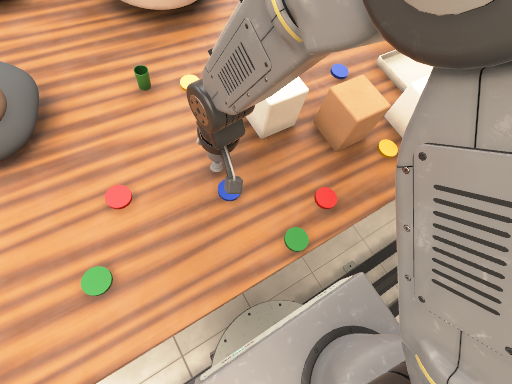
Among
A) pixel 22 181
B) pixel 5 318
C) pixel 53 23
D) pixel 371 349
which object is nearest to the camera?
pixel 371 349

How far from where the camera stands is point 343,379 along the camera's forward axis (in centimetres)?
31.5

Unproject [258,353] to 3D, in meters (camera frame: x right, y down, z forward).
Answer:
(0.003, 0.212, 0.398)

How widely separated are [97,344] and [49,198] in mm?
257

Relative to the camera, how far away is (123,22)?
71.6 centimetres

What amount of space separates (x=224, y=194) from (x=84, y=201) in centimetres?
24.3

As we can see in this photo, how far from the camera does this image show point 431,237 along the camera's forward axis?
0.155 metres

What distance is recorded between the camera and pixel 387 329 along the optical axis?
1.427 ft

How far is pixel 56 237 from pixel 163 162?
216 mm

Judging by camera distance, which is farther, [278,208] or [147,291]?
[278,208]

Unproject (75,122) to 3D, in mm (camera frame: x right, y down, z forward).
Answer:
(-351, -135, 587)

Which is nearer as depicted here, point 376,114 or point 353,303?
point 353,303

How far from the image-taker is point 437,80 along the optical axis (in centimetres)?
12.6

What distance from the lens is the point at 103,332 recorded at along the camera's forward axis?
1.475 feet

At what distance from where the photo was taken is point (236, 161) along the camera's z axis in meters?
0.604

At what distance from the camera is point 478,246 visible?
0.442ft

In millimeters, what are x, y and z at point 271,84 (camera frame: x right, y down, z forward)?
(13, -92, 259)

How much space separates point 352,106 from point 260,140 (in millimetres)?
191

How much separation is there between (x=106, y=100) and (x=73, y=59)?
0.438ft

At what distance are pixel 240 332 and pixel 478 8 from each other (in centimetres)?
97.7

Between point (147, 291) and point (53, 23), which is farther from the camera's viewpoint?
point (53, 23)

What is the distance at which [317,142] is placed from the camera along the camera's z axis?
0.654 m

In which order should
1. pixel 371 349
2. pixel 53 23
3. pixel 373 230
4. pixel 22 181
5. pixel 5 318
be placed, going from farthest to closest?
pixel 373 230 → pixel 53 23 → pixel 22 181 → pixel 5 318 → pixel 371 349
